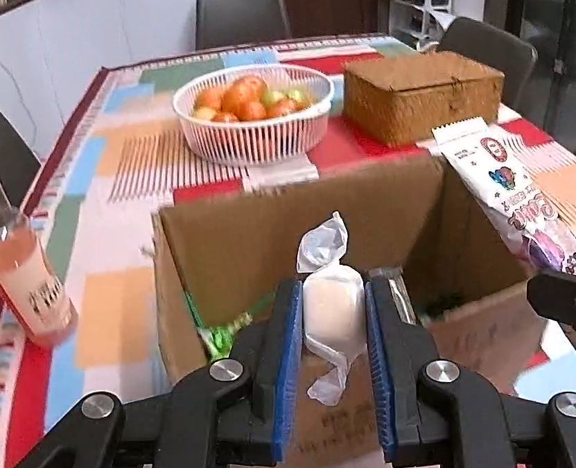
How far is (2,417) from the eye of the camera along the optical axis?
0.304m

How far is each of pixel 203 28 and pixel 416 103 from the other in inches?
50.07

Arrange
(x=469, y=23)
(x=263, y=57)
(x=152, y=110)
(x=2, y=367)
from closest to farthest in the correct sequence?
1. (x=2, y=367)
2. (x=152, y=110)
3. (x=469, y=23)
4. (x=263, y=57)

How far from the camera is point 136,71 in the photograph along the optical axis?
1.045 meters

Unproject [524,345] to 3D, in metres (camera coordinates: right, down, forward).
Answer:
(0.152, 0.078, 0.243)

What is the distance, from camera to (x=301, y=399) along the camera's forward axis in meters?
0.198

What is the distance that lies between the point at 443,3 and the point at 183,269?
224.6cm

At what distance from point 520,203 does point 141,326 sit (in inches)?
13.96

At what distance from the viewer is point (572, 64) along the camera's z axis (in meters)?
1.391

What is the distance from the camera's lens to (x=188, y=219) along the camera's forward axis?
11.42 inches

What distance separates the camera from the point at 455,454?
0.062 meters

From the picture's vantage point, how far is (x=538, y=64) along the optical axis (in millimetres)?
1610

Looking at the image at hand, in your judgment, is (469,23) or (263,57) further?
(263,57)

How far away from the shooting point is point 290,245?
0.326 metres

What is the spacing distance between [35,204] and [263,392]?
24.13 inches

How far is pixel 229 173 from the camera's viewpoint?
0.597 metres

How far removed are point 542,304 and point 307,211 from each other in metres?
0.201

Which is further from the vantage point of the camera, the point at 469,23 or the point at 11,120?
the point at 11,120

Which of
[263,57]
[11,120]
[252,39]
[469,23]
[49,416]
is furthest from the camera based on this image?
[252,39]

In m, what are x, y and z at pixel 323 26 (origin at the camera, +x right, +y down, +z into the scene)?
(0.199, -1.269, 2.386)

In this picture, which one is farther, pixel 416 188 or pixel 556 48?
pixel 556 48

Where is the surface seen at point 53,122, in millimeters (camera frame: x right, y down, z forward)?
(-1142, -495, 1781)

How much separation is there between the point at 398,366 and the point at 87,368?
0.357 meters
